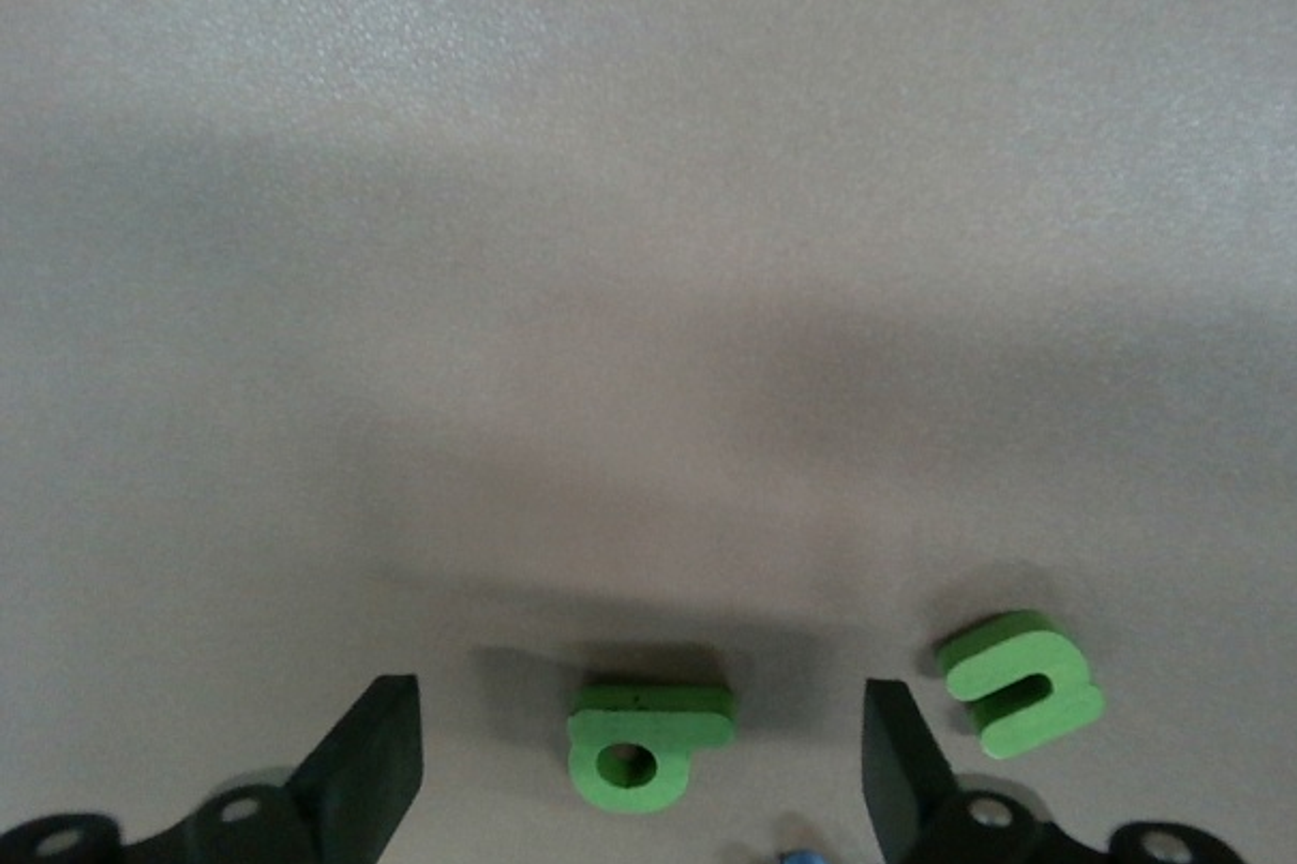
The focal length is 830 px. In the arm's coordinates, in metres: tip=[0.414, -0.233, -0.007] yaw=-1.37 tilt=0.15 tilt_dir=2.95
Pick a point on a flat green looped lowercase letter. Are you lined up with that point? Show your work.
Flat green looped lowercase letter: at (642, 740)
Going straight down, the gripper lands at: (640, 732)
Offset right in the image ≈ 0.001 m
Offset up in the image ≈ 0.001 m
Image right, in the arm's axes = (cos(yaw), sin(yaw)) = (cos(-1.37), sin(-1.37)) = (0.199, -0.980)
Image up, in the arm's axes = (-sin(yaw), cos(yaw)) = (0.980, 0.199)
Move = offset right · image right + offset up · image up = 0.001 · (0.199, -0.980) + 0.001 · (0.980, 0.199) = (0.001, -0.001) m
Goal = tip + move = (0.414, -0.233) + (0.001, -0.001) = (0.415, -0.234) m
Length of the move = √(0.001² + (-0.001)²) = 0.001 m
Lined up (within 0.02 m)? 0.001 < 0.02, so yes
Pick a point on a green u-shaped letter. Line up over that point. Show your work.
Green u-shaped letter: at (1021, 682)
Going straight down, the gripper lands at: (640, 732)
Offset right in the image ≈ 0.074 m
Offset up in the image ≈ 0.011 m
Image right, in the arm's axes = (cos(yaw), sin(yaw)) = (cos(-1.37), sin(-1.37)) = (0.199, -0.980)
Image up, in the arm's axes = (-sin(yaw), cos(yaw)) = (0.980, 0.199)
Move = offset right · image right + offset up · image up = 0.074 · (0.199, -0.980) + 0.011 · (0.980, 0.199) = (0.026, -0.070) m
Goal = tip + move = (0.414, -0.233) + (0.026, -0.070) = (0.440, -0.303) m
Length of the move = √(0.026² + (-0.070)²) = 0.075 m
Lined up before moving (within 0.02 m)? 0.075 ≥ 0.02, so no
